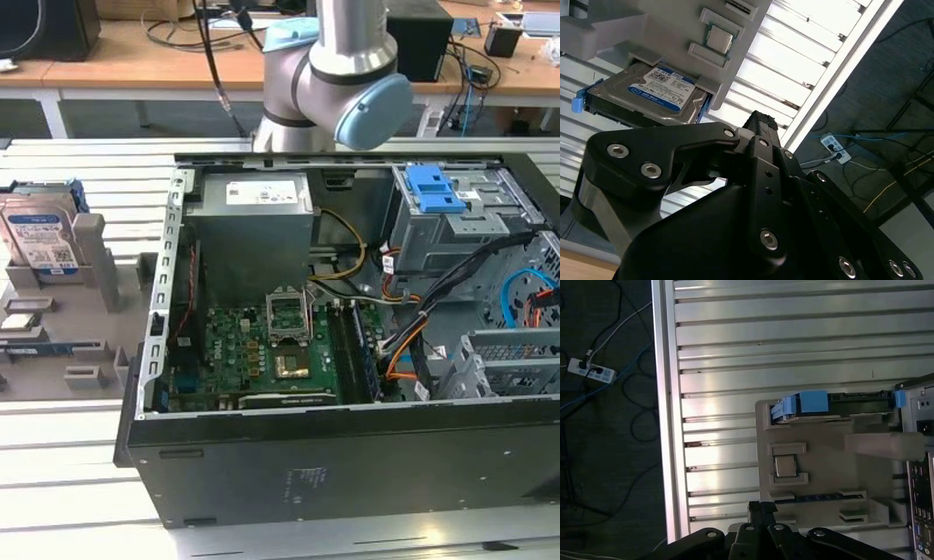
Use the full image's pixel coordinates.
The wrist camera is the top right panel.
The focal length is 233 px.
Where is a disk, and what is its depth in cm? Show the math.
Location: (656, 94)
Edge pixels: (588, 90), (709, 100)
Apparent size = sqrt((709 - 588)^2 + (100 - 90)^2) = 121 px
Physical size ≈ 14.9 cm
Depth = focal length * physical size / apparent size = 233 * 14.9 / 121 = 28.7 cm
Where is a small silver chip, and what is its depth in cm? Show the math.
Location: (719, 39)
Edge pixels: (708, 34), (730, 45)
Apparent size = sqrt((730 - 708)^2 + (45 - 34)^2) = 25 px
Physical size ≈ 3.3 cm
Depth = focal length * physical size / apparent size = 233 * 3.3 / 25 = 30.8 cm
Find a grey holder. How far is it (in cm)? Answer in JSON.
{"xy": [676, 28], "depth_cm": 31.7}
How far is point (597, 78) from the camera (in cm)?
36.8
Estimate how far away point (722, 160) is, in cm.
11.2
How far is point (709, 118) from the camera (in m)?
0.400
